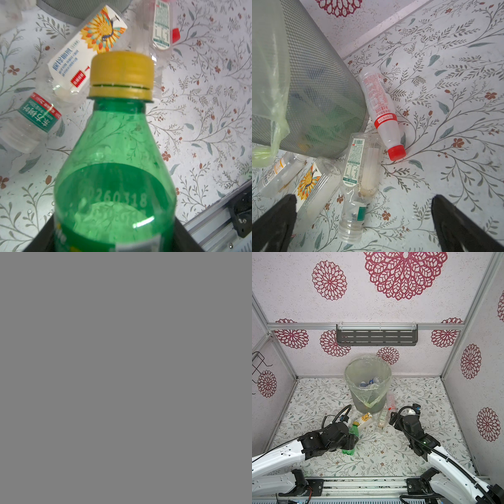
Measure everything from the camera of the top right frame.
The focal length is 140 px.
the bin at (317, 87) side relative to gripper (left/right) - left
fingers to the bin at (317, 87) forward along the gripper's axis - 15.9cm
